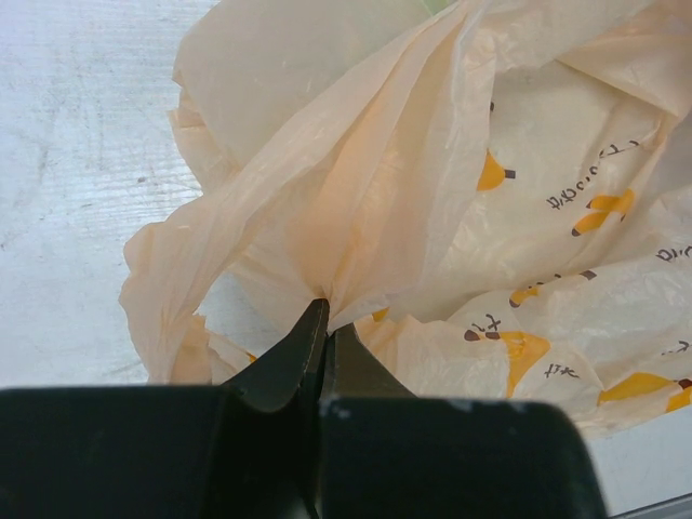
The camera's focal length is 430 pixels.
> Of the bag near <453, 152> and pixel <170, 500>, which one is farther from the camera?
the bag near <453, 152>
> Is pixel <380, 430> farther from the camera than pixel <513, 303>, or is it the other way around?
pixel <513, 303>
> Is pixel <279, 75> more in the foreground than pixel <386, 133>? Answer yes or no.
no
> Pick the nearer of pixel <602, 171> and pixel <184, 425>.
pixel <184, 425>
